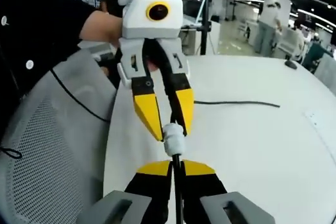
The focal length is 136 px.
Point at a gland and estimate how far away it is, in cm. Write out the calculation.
Pixel: (173, 139)
Edges: (163, 140), (184, 139)
Size in the image = √((184 - 163)² + (140 - 139)²) = 21 px
Physical size ≈ 2.0 cm
Depth = focal length · physical size / size in the image = 136 · 2.0 / 21 = 13.0 cm
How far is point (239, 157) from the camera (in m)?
0.216
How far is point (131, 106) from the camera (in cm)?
33.5
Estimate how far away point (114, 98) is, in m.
0.379
